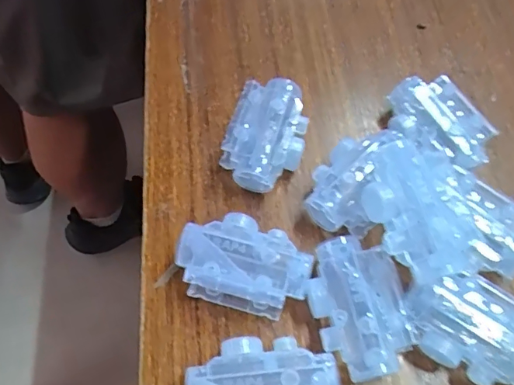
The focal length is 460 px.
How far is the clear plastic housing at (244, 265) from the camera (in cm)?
24.4
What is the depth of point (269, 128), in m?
0.265
